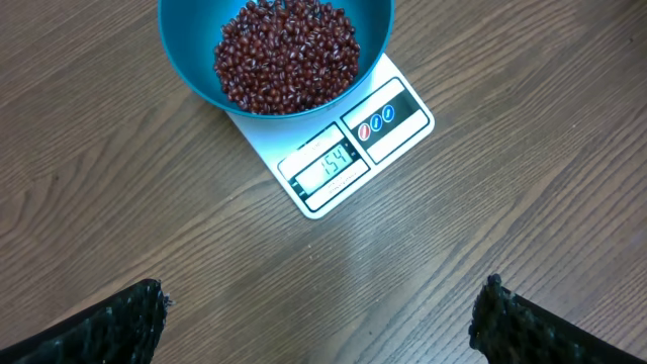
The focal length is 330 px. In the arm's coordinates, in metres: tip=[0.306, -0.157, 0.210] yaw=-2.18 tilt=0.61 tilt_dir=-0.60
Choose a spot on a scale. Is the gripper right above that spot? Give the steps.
Scale: pixel (353, 152)
Spot straight below the gripper: (324, 253)
Offset right in the image ≈ 0.026 m
Offset up in the image ≈ 0.092 m
Image right, in the arm's axes = (cos(yaw), sin(yaw)) = (cos(-2.18), sin(-2.18)) = (-0.572, -0.820)
Image up, in the arm's axes = (-sin(yaw), cos(yaw)) = (0.820, -0.572)
Move = offset right · image right + offset up · image up = 0.026 · (-0.572, -0.820) + 0.092 · (0.820, -0.572) = (0.061, -0.074) m
Goal = tip + move = (0.306, -0.157) + (0.061, -0.074) = (0.367, -0.231) m
Length of the move = √(0.061² + (-0.074)²) = 0.096 m
Lined up (within 0.02 m)? 0.096 ≥ 0.02, so no
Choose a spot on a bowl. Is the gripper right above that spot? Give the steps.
Bowl: pixel (192, 61)
Spot straight below the gripper: (324, 253)
Offset right in the image ≈ -0.104 m
Offset up in the image ≈ 0.151 m
Image right, in the arm's axes = (cos(yaw), sin(yaw)) = (cos(-2.18), sin(-2.18)) = (-0.572, -0.820)
Image up, in the arm's axes = (-sin(yaw), cos(yaw)) = (0.820, -0.572)
Move = offset right · image right + offset up · image up = -0.104 · (-0.572, -0.820) + 0.151 · (0.820, -0.572) = (0.183, -0.001) m
Goal = tip + move = (0.306, -0.157) + (0.183, -0.001) = (0.489, -0.158) m
Length of the move = √(0.183² + (-0.001)²) = 0.183 m
Lined up (within 0.02 m)? 0.183 ≥ 0.02, so no
